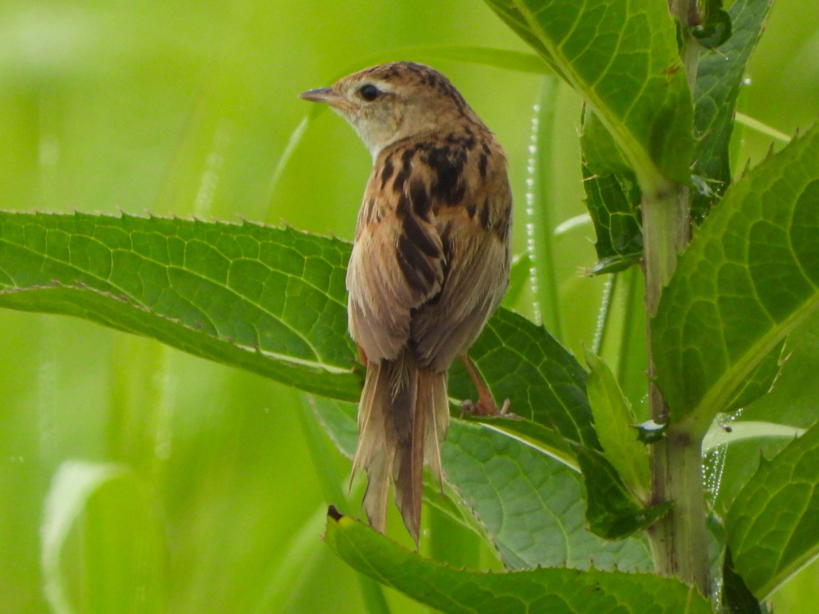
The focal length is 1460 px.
[INFO] the small brown bird width (real): 3.9 cm
[INFO] spatial distance the small brown bird at pixel (419, 265) to the large green leaf at pixel (508, 497): 6.1 cm
